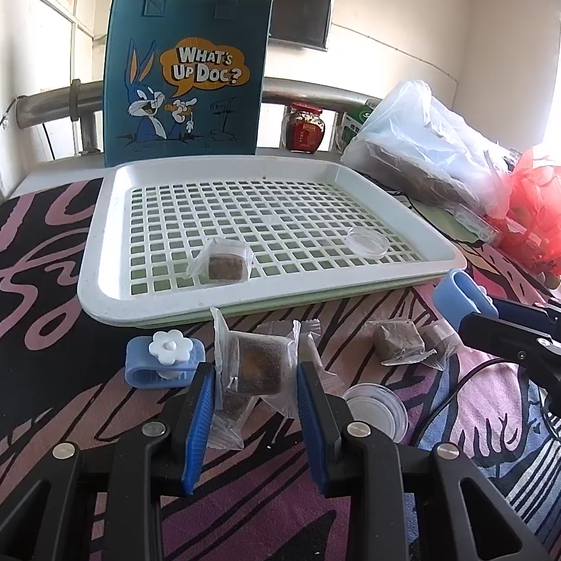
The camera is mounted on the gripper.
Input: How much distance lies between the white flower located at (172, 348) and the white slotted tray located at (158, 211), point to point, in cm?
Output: About 17.7 centimetres apart.
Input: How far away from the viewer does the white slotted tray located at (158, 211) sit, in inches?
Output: Estimated at 10.9 inches.
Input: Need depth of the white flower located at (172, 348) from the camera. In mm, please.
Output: Roughly 145 millimetres.
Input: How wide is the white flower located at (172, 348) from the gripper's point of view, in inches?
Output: Somewhere near 0.9 inches.
